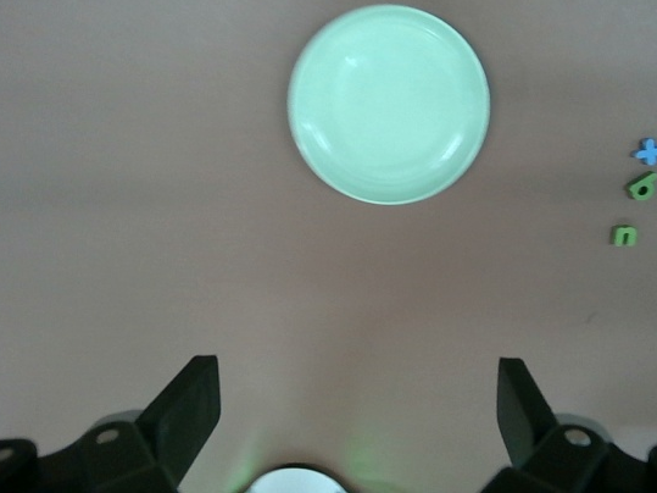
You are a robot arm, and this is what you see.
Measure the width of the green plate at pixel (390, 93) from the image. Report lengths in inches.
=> I'd say 8.0 inches.
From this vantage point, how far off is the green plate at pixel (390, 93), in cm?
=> About 49.7 centimeters from the camera.
